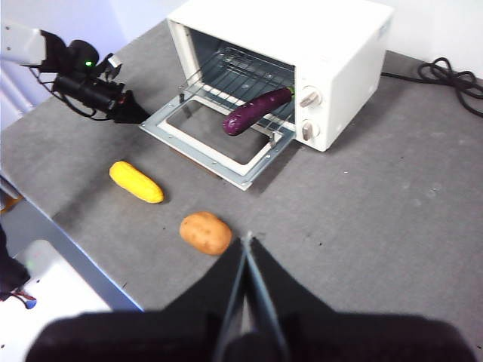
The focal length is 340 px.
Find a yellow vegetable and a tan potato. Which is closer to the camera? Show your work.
Yellow vegetable: pixel (136, 182), depth ≈ 64.1 cm
Tan potato: pixel (204, 232), depth ≈ 54.3 cm
Comparison: 54.3 < 64.1
Closer: tan potato
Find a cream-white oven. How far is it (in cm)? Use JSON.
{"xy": [302, 53], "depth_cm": 53.4}
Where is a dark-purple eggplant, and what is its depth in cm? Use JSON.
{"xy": [256, 111], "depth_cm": 60.2}
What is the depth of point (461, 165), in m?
0.623
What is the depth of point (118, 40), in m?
1.596
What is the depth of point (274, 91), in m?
0.627
